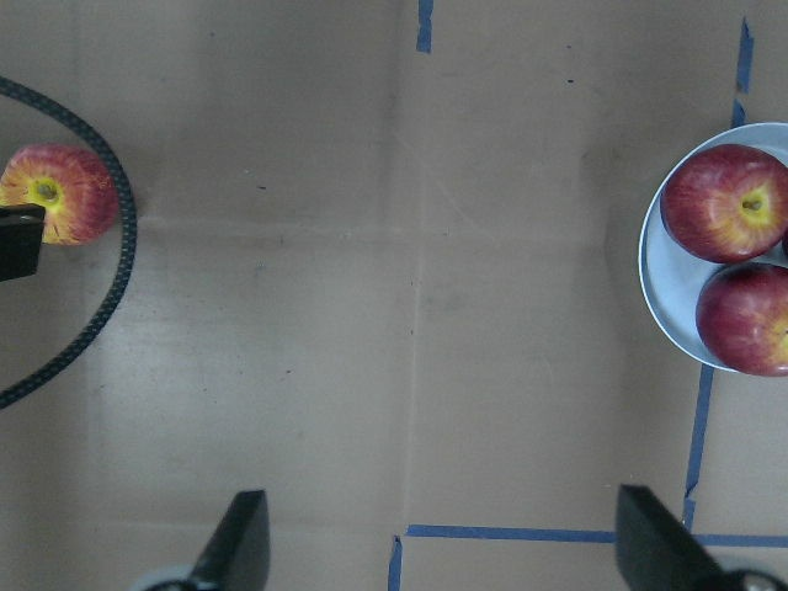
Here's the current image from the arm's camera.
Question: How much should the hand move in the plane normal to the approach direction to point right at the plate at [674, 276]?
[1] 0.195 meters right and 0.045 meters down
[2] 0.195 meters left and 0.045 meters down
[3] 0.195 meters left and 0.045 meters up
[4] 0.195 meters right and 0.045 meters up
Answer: 4

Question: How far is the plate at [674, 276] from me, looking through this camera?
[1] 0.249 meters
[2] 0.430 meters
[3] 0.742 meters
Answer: 2

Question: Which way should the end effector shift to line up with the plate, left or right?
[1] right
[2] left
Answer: 1

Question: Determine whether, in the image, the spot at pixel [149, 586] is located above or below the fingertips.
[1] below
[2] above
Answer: 1

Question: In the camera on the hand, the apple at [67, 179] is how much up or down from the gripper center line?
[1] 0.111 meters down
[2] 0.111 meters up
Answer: 2

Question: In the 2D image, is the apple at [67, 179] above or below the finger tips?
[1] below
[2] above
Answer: 2

